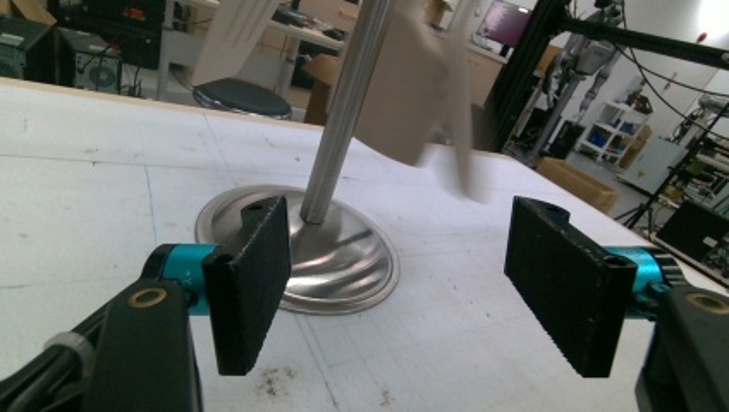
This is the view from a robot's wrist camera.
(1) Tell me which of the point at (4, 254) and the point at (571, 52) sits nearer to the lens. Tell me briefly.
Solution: the point at (4, 254)
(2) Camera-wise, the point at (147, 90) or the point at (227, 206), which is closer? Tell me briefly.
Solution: That would be the point at (227, 206).
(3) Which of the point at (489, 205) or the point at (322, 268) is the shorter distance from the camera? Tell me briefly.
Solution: The point at (322, 268) is nearer.
